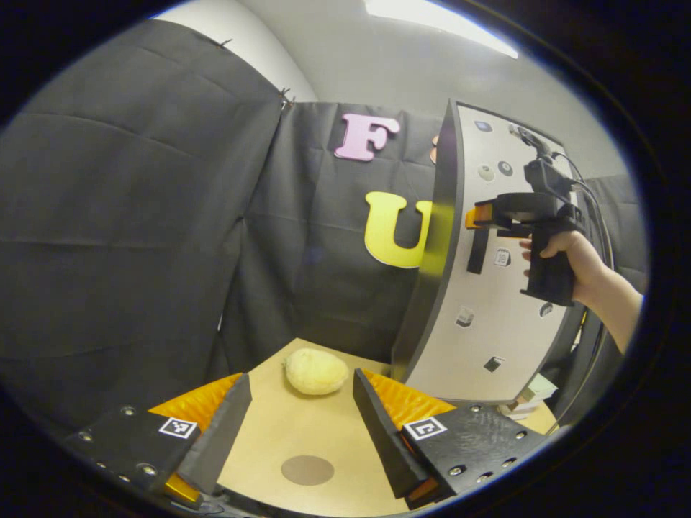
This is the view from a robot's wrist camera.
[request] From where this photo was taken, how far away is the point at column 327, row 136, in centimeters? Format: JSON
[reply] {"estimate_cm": 100.2}
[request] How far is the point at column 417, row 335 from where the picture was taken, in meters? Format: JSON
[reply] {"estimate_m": 0.475}
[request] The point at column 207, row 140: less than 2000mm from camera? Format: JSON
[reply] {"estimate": true}
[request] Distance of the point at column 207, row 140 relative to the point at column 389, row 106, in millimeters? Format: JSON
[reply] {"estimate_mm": 975}
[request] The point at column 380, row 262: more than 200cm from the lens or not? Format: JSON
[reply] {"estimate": false}
